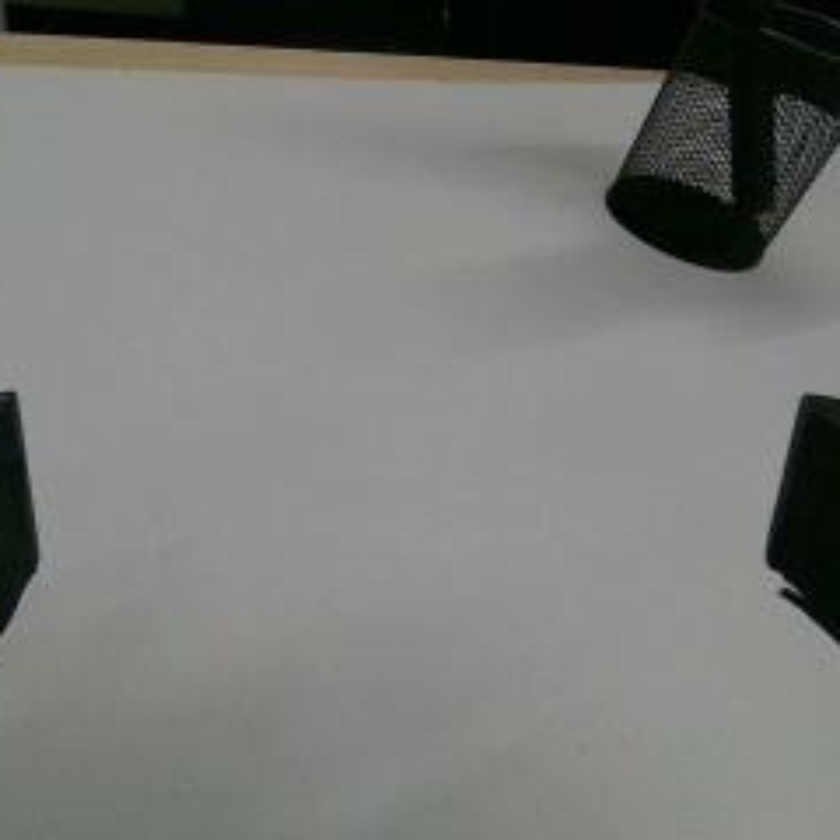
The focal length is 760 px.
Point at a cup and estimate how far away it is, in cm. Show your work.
Position in the image: (747, 141)
Edge pixels: (659, 92), (820, 170)
Span in pixels = sqrt((820 - 659)^2 + (170 - 92)^2) = 179 px
Real span ≈ 7.7 cm
Distance from the camera = focal length * real span / span in pixels = 760 * 7.7 / 179 = 32.7 cm
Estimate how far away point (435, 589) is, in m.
0.188
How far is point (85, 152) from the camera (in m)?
0.305
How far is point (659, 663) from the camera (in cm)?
18.8
